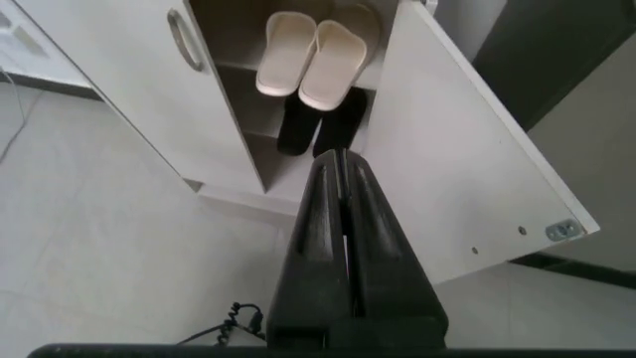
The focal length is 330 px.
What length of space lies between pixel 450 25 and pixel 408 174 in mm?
427

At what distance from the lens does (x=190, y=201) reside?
116.2 centimetres

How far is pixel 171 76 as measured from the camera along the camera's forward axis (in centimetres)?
55.0

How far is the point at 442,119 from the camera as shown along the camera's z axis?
0.355 m

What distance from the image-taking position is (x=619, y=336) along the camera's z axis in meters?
0.978

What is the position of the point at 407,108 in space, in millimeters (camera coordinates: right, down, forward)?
(116, -88, 421)

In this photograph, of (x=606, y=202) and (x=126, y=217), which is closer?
(x=606, y=202)

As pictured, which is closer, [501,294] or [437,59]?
[437,59]

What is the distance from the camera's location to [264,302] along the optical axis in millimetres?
1037

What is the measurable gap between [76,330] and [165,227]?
401mm

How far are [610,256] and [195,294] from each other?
3.987ft

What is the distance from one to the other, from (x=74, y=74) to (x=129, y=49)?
0.933 m

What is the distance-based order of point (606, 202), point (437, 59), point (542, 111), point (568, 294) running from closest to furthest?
1. point (437, 59)
2. point (542, 111)
3. point (606, 202)
4. point (568, 294)

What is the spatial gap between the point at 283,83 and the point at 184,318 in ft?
2.786

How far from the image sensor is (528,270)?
3.462ft

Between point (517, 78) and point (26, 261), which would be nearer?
point (517, 78)

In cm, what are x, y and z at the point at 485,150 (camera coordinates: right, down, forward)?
(15.8, -2.5, 30.8)

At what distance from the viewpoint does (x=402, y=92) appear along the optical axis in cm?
42.2

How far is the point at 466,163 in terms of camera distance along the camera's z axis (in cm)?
34.4

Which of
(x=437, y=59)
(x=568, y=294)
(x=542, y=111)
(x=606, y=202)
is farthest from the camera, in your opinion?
(x=568, y=294)

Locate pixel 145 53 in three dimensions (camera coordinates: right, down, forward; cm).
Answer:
(-26.7, -19.4, 51.0)

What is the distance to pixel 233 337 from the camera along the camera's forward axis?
1001 millimetres

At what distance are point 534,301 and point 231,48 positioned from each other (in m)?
1.120
